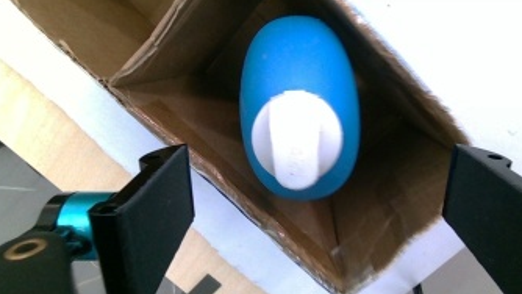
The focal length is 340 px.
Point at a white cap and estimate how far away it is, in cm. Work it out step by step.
Pixel: (297, 127)
Edge pixels: (265, 105), (329, 169)
Apparent span = √((329 - 265)² + (169 - 105)²) = 91 px
True span ≈ 3.4 cm
Depth = focal length × true span / apparent span = 340 × 3.4 / 91 = 12.7 cm
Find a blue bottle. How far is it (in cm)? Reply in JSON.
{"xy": [299, 94], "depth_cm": 12.3}
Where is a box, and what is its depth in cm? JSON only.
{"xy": [127, 39], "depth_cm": 21.0}
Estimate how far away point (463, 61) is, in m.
0.291
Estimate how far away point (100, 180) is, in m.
0.346
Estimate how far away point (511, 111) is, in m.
0.300
